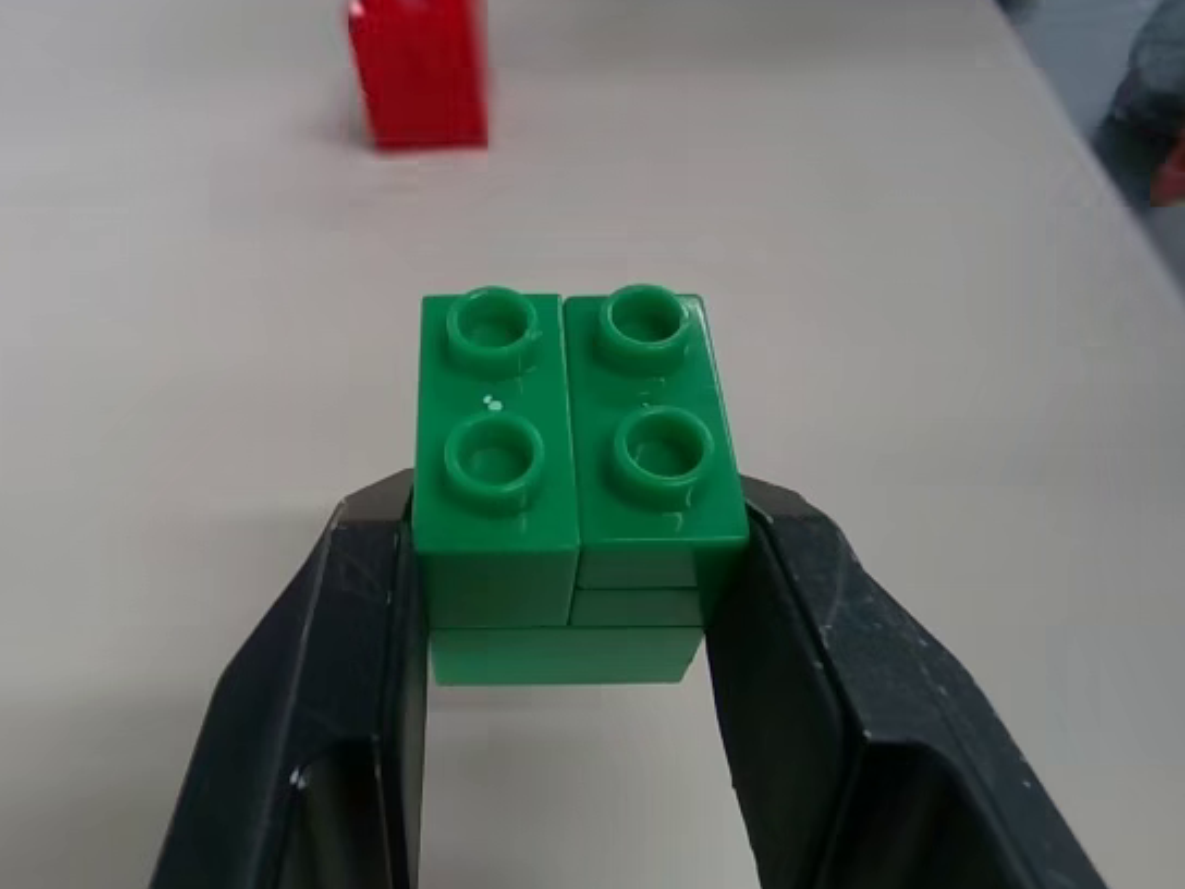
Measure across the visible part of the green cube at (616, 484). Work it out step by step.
Physical size ≈ 3.2 cm
Edge pixels: (417, 484), (741, 484)
Size in pixels = 741 - 417 = 324 px
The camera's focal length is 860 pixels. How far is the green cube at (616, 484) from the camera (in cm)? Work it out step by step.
Distance from the camera = focal length × physical size / size in pixels = 860 × 3.2 / 324 = 8.5 cm
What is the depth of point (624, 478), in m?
0.081
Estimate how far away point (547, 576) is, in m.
0.085
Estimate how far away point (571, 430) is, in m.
0.087
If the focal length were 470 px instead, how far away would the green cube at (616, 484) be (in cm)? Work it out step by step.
Distance from the camera = focal length × physical size / size in pixels = 470 × 3.2 / 324 = 4.6 cm
